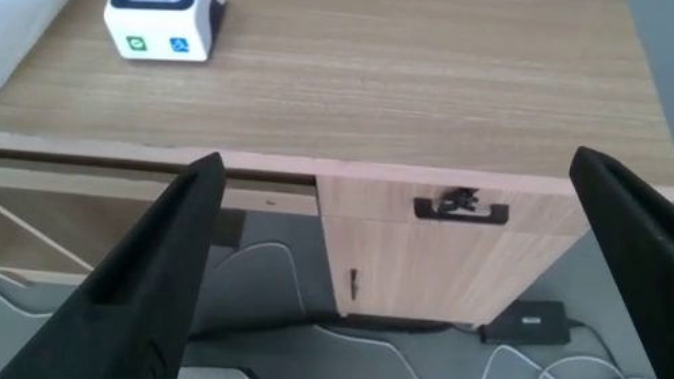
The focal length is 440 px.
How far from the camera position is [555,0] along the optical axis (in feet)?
1.713

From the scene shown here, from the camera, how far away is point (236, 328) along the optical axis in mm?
1025

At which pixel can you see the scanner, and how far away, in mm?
(168, 0), 445 mm

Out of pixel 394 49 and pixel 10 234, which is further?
pixel 10 234

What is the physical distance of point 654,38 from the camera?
156.4 centimetres

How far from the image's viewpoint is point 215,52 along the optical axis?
1.594 feet

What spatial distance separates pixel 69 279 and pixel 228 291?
1.228 ft

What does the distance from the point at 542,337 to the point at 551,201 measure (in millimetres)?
658

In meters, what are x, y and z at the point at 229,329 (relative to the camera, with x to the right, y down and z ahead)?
(-0.243, 0.320, 1.024)

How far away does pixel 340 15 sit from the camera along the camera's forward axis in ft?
1.679

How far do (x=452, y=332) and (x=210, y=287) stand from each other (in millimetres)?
585

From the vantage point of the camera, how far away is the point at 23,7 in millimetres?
464

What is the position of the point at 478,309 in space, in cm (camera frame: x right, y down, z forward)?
(27.2, 23.0, 83.5)

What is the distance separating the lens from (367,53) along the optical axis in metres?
0.480

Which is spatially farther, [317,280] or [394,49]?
[317,280]

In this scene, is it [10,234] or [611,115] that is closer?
[611,115]

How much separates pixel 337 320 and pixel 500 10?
76.0 cm

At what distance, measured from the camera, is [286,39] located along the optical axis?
1.620 ft
